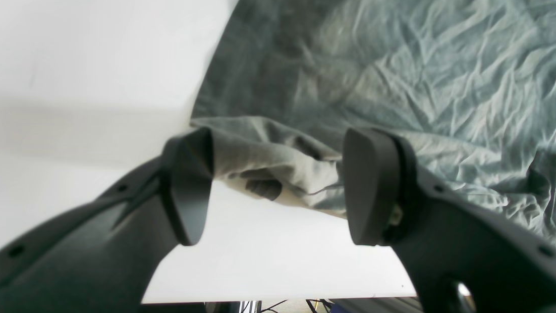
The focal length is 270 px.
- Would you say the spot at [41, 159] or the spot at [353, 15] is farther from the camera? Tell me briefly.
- The spot at [353, 15] is further away.
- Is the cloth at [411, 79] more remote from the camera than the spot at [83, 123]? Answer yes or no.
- Yes.
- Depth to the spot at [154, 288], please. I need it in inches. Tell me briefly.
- 6.4 inches from the camera.
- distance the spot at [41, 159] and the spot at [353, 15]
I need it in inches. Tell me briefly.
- ~9.7 inches
